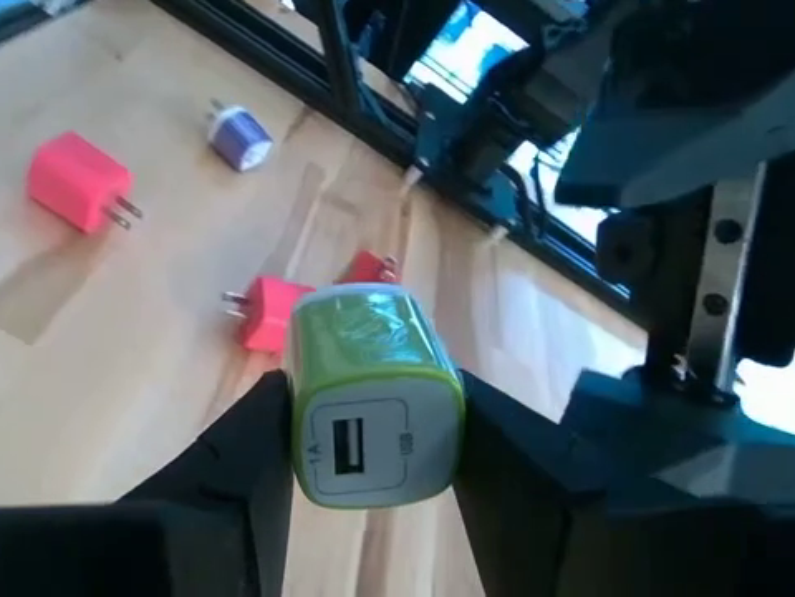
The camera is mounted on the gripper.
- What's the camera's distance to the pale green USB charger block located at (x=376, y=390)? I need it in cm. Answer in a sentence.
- The distance between the lens and the pale green USB charger block located at (x=376, y=390) is 8.4 cm.
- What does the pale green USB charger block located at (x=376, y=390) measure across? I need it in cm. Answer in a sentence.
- To fit around the pale green USB charger block located at (x=376, y=390), the fingers should spread 2.7 cm.
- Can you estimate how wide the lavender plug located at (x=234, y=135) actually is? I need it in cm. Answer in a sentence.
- The lavender plug located at (x=234, y=135) is roughly 4.8 cm across.
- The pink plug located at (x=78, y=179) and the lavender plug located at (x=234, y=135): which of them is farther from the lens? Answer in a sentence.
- Of the pink plug located at (x=78, y=179) and the lavender plug located at (x=234, y=135), the one with the larger depth is the lavender plug.
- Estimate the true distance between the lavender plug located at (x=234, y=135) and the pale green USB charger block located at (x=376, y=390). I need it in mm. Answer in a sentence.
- distance from the lavender plug located at (x=234, y=135) to the pale green USB charger block located at (x=376, y=390) is roughly 329 mm
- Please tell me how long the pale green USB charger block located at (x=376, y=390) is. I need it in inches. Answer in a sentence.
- A ruler laid along the pale green USB charger block located at (x=376, y=390) would read about 1.7 in.
